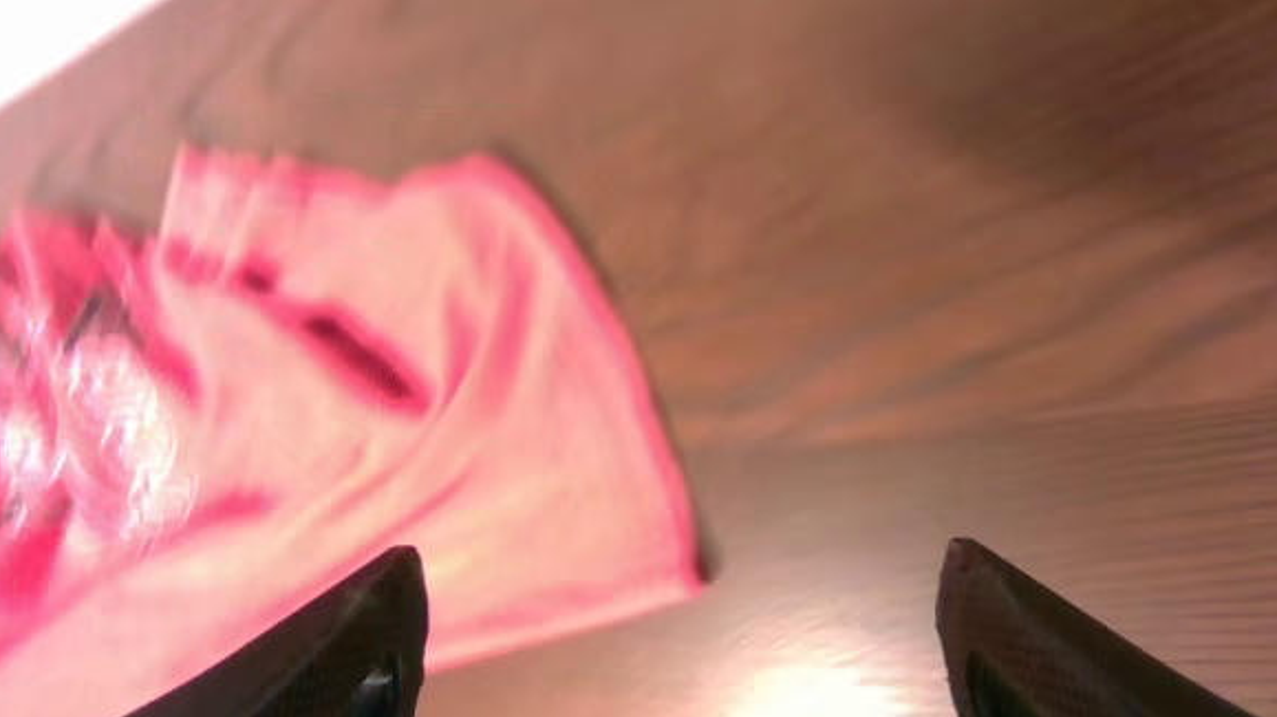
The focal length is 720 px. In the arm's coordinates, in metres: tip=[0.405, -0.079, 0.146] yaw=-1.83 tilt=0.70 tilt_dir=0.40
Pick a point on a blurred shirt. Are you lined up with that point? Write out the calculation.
Blurred shirt: at (356, 431)
Where the gripper would land if lowered vertically: (898, 491)
Offset right in the image ≈ -0.260 m
Offset up in the image ≈ 0.015 m
Image right, in the arm's axes = (cos(yaw), sin(yaw)) = (cos(-1.83), sin(-1.83)) = (-0.256, -0.967)
Image up, in the arm's axes = (-sin(yaw), cos(yaw)) = (0.967, -0.256)
Move = offset right * image right + offset up * image up = -0.260 * (-0.256, -0.967) + 0.015 * (0.967, -0.256) = (0.081, 0.248) m
Target = tip + move = (0.405, -0.079) + (0.081, 0.248) = (0.486, 0.169) m
Length of the move = sqrt(0.081^2 + 0.248^2) = 0.261 m
Lined up (within 0.02 m)? 0.261 >= 0.02, so no
